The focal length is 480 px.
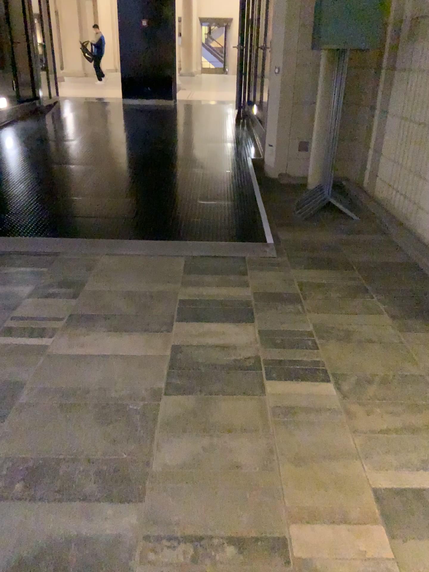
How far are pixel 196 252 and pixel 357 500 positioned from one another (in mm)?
2278

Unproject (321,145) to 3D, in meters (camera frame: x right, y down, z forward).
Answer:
(1.07, -1.33, 4.70)

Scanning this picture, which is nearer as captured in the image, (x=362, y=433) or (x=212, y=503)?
(x=212, y=503)

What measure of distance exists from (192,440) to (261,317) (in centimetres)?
103

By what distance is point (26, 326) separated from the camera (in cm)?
255

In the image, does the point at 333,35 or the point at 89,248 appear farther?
the point at 333,35

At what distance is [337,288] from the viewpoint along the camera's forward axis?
3.05m

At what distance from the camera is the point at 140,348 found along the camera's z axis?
2395mm

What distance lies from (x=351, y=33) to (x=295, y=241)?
1.79 meters

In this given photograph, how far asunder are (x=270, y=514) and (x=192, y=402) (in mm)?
615

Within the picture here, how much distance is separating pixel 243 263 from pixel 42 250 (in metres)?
1.50

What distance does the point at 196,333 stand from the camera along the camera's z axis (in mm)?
2535

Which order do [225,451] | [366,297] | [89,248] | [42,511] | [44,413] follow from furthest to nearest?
[89,248], [366,297], [44,413], [225,451], [42,511]

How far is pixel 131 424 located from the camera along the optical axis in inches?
74.5

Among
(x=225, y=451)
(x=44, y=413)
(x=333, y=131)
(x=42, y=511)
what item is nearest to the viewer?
(x=42, y=511)

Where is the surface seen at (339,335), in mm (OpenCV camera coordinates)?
(671, 295, 2529)

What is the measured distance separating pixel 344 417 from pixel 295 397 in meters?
0.22

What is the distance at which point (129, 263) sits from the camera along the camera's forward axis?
3354mm

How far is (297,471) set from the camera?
5.54 feet

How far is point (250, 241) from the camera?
3.80 metres

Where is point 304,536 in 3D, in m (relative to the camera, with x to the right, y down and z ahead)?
(0.28, 0.79, 1.46)

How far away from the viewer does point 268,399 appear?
2.04 m

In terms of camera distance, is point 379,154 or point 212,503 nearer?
point 212,503
